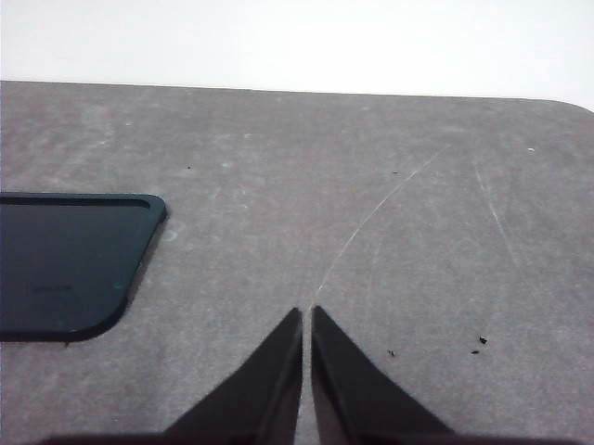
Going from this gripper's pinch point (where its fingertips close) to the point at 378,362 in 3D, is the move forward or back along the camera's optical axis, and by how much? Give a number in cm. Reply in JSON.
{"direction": "forward", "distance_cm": 12.6}

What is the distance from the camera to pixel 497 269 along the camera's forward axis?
0.329 m

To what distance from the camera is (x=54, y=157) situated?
44.7 cm

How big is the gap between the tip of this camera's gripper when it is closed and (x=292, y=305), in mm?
164

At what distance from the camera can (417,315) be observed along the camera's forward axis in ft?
0.928

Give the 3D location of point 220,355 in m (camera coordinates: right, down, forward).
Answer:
(-0.050, 0.080, 0.248)

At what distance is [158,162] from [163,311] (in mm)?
224

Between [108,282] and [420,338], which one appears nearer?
[420,338]

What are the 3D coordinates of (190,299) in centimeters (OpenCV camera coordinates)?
(-7.7, 5.4, 28.5)

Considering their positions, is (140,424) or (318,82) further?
(318,82)

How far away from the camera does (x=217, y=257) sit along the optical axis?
32.3 cm

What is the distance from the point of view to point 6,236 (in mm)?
329

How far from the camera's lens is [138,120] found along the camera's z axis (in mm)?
548

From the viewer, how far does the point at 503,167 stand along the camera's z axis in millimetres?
484

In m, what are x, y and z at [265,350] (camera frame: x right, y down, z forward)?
(-0.009, 0.029, 0.094)

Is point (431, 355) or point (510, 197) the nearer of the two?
point (431, 355)

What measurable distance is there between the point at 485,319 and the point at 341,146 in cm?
28.6

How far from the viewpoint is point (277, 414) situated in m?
0.080

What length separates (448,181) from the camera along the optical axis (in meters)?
0.448

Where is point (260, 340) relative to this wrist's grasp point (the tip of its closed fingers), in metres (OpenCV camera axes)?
(-0.028, 0.044, 0.136)

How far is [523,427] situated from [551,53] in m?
0.646

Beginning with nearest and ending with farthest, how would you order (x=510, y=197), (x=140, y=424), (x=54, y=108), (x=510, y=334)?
(x=140, y=424), (x=510, y=334), (x=510, y=197), (x=54, y=108)

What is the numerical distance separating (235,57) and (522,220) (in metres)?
0.478

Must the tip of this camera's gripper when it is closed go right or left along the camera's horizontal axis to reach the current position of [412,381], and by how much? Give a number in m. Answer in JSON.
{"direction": "right", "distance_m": 0.061}

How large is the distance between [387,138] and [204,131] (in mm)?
233

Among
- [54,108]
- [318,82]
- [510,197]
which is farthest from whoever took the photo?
[318,82]

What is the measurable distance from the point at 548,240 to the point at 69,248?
1.293 feet
